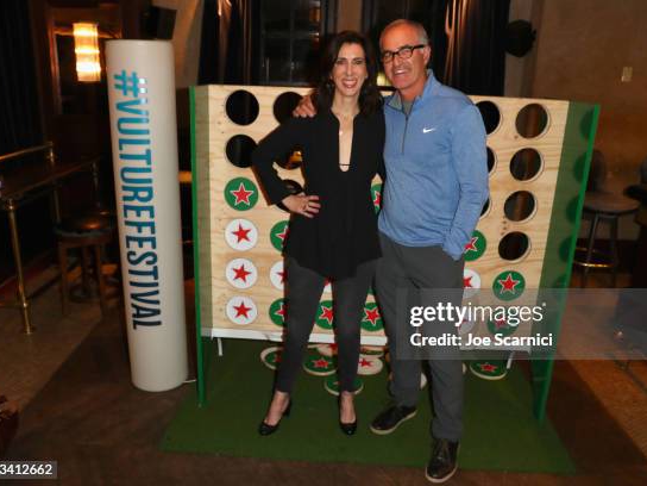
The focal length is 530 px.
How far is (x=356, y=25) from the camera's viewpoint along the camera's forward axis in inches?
221

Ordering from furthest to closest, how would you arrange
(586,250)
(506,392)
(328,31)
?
1. (328,31)
2. (586,250)
3. (506,392)

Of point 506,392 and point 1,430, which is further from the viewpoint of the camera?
point 506,392

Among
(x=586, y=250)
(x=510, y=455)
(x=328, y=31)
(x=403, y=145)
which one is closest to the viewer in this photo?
(x=403, y=145)

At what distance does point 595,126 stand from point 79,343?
110 inches

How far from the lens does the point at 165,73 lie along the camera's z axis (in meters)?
2.19

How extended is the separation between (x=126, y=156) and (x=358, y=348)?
1233mm

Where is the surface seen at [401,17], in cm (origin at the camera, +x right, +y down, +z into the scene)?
(84, -243, 574)

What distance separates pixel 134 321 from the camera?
8.08 feet

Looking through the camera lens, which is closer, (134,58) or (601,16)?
(134,58)

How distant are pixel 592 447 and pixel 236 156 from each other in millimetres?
4202

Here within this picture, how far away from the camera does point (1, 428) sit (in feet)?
6.73

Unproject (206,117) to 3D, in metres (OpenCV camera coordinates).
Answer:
(-0.48, -0.51, 2.18)

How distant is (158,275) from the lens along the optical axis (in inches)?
94.2

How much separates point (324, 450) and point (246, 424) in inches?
14.7

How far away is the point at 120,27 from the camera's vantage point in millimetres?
4822

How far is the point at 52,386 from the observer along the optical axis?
2.60m

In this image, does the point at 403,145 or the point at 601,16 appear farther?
the point at 601,16

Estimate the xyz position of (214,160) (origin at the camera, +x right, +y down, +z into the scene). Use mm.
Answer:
(-461, -351, 2270)

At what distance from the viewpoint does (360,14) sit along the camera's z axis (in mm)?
5581

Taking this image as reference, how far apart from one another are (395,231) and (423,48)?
63cm

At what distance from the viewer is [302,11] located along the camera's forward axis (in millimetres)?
5777

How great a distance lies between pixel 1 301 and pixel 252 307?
1721 mm
